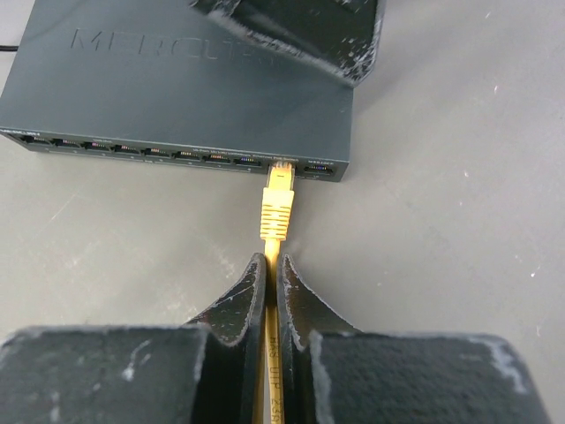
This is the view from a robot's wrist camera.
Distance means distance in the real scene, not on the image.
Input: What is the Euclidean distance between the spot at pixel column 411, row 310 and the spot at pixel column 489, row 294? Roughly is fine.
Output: Roughly 4 cm in a straight line.
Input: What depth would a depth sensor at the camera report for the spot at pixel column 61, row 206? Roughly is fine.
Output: Maybe 17 cm.
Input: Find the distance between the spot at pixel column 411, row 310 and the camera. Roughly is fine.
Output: Looks like 15 cm.
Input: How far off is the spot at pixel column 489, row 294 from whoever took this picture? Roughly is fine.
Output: Around 16 cm.
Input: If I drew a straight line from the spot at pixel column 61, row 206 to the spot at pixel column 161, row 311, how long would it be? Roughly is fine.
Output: Around 7 cm.
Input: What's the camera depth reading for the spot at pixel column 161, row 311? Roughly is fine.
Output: 16 cm, roughly.
